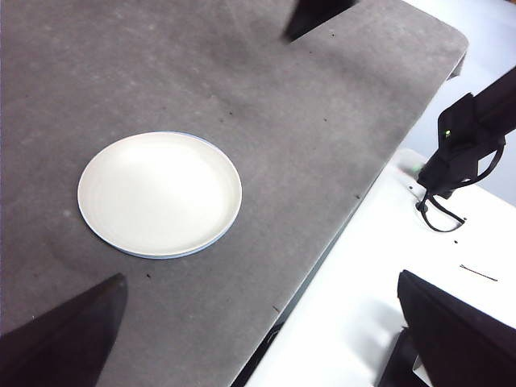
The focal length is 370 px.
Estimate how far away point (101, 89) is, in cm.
59.3
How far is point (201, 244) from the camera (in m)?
0.465
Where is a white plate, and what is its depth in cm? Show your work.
Position in the image: (160, 194)
Edge pixels: (76, 195), (241, 195)
Span in the image = 241 - 76 = 165 px
Physical span: about 21.3 cm
Distance = focal length * physical span / span in the image = 370 * 21.3 / 165 = 47.8 cm
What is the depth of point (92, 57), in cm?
62.7
